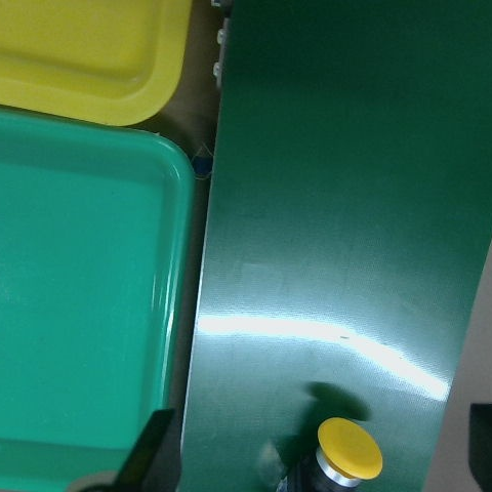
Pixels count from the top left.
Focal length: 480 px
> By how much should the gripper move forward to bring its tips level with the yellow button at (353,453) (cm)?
8.7
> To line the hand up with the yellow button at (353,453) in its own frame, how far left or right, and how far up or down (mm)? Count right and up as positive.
24, -63
